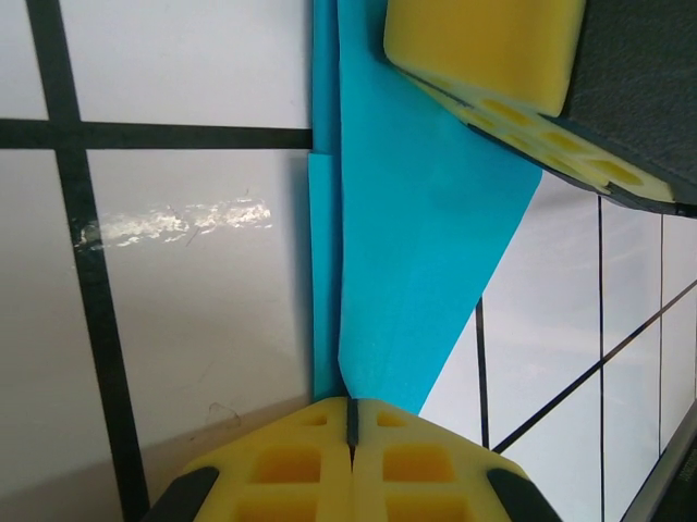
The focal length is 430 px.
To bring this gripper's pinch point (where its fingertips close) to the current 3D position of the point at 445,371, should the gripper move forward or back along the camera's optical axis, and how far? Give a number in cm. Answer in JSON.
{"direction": "forward", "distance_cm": 2.8}

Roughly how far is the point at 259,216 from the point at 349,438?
1.69 inches

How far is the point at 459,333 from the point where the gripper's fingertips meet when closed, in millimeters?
43

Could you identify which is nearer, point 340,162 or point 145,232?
point 145,232

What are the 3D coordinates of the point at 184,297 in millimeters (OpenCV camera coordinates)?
(-27, 6, 73)

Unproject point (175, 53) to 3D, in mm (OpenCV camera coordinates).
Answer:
(-28, -34, 70)

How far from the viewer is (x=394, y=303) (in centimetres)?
10.3

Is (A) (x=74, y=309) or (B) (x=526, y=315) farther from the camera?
(B) (x=526, y=315)

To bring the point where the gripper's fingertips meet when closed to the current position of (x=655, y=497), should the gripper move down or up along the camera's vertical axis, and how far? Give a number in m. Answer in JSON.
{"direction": "down", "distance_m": 0.116}

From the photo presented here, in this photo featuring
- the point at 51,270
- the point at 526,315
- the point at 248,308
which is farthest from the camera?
the point at 526,315

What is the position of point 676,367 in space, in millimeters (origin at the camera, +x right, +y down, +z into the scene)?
(232, 73, 300)

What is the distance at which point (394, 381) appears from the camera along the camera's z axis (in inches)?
4.18

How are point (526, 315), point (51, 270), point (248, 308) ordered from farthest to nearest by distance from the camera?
point (526, 315)
point (248, 308)
point (51, 270)

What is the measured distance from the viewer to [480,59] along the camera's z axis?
0.071 meters

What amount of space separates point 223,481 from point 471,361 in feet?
0.289

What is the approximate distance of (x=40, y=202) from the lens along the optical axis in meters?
0.059

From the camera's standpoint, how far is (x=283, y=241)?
3.35 inches

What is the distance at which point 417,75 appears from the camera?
8.8cm

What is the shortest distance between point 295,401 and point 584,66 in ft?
0.254

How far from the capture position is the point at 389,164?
9.8 cm

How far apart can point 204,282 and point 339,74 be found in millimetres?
50

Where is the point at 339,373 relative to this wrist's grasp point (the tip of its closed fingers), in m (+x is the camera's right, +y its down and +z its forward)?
(-0.003, -0.010, 0.000)

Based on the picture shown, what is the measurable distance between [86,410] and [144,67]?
53 mm

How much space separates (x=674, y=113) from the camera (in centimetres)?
6.2

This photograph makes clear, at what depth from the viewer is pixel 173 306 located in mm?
72

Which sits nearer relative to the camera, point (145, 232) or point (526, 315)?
point (145, 232)

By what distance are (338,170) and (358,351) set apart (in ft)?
0.130
